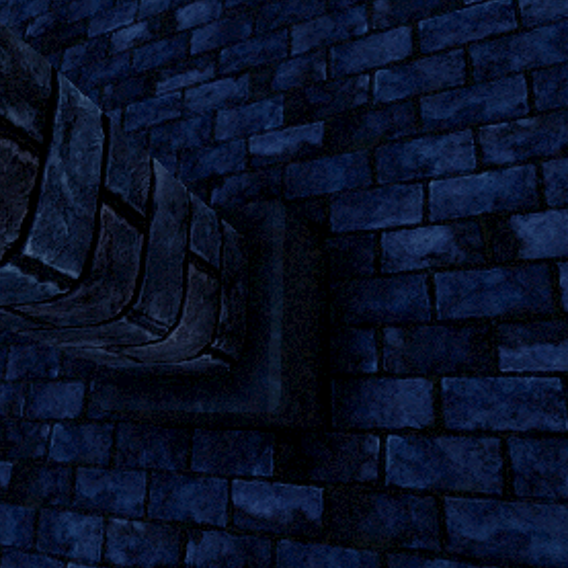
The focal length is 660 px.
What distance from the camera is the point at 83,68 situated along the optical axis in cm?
367

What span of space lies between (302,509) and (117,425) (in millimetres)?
882

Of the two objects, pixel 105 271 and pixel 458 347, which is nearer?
pixel 105 271

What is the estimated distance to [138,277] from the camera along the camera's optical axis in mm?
1583

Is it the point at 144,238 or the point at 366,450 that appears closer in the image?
the point at 144,238

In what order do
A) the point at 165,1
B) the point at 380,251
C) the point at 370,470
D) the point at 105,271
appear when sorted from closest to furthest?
the point at 105,271
the point at 370,470
the point at 380,251
the point at 165,1

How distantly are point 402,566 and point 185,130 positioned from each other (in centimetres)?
208

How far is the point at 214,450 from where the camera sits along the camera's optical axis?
2620 millimetres

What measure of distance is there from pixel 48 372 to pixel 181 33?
1.92m

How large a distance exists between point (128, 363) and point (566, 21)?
2.04 m

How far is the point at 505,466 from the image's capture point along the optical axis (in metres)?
2.26

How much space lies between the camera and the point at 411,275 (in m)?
2.56

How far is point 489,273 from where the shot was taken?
246 cm

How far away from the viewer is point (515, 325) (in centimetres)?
238

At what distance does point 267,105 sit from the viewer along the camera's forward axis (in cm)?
306

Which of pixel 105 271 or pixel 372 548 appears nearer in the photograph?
pixel 105 271

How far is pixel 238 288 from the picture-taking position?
2.11 metres

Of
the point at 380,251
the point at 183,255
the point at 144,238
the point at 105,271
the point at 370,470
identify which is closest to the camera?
the point at 105,271

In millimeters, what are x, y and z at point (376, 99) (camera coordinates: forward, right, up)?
(2847, 360, 779)

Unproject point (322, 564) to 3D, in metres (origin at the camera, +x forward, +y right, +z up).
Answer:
(2.35, 0.10, -0.94)

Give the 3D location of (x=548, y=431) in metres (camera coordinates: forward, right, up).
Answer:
(2.25, 0.77, -0.44)

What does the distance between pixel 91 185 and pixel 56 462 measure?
1.88m

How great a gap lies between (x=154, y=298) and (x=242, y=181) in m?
1.42
